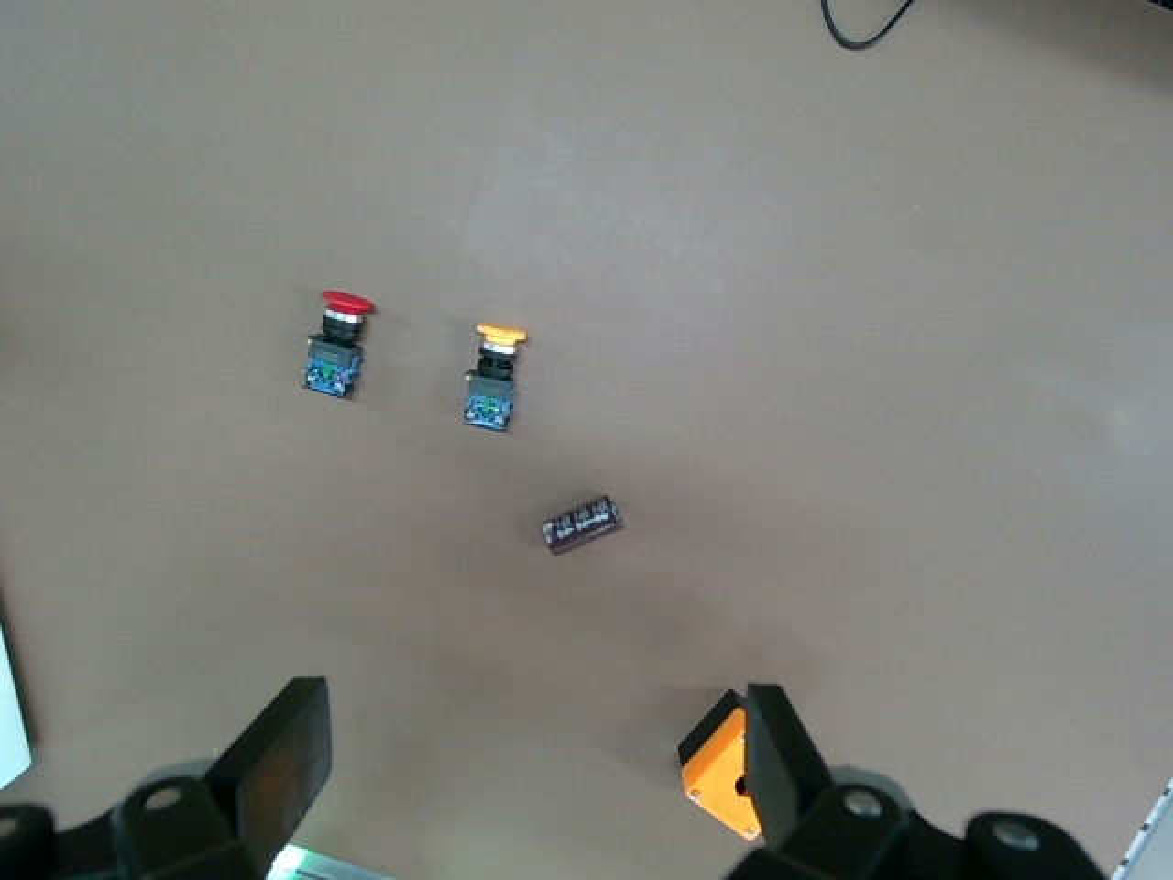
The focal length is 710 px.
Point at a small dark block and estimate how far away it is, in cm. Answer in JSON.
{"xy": [583, 523], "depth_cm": 57.6}
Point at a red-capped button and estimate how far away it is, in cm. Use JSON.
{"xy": [349, 303], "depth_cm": 54.1}
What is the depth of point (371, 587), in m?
0.61
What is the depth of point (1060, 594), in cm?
60.7
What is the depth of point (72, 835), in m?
0.11
